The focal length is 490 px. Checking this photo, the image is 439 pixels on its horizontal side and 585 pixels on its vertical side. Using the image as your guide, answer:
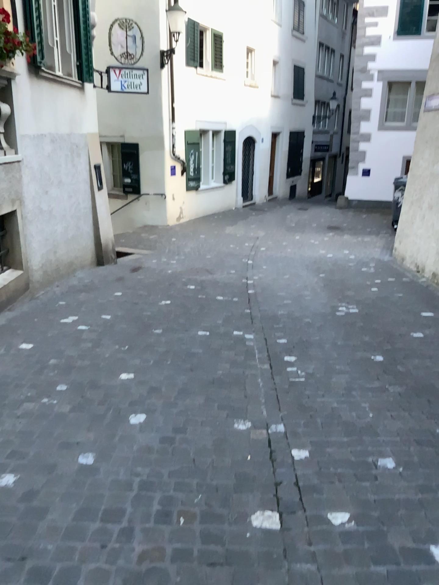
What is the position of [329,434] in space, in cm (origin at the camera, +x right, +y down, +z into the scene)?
(61, 81, 269)

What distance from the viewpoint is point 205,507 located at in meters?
2.04

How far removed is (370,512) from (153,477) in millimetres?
952

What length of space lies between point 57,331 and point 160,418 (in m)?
1.90

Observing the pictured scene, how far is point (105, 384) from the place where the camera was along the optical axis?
3.28 metres

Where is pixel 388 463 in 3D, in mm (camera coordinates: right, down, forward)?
(829, 867, 2381)

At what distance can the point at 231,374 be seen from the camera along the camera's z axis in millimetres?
3578

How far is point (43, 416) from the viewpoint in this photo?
2.78 m

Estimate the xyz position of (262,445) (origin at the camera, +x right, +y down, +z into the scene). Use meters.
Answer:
(0.23, 0.84, 2.57)

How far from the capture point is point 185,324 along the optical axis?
4.78 meters

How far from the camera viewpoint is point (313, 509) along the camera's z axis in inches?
80.8

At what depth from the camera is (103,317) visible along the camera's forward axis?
4.84 metres

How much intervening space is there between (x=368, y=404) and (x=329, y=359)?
892mm

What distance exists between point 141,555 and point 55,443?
0.94 metres

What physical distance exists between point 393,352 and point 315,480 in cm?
210

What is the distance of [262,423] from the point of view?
9.29 ft

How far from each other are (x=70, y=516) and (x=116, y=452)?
0.52 meters

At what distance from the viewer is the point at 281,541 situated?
1.86 meters
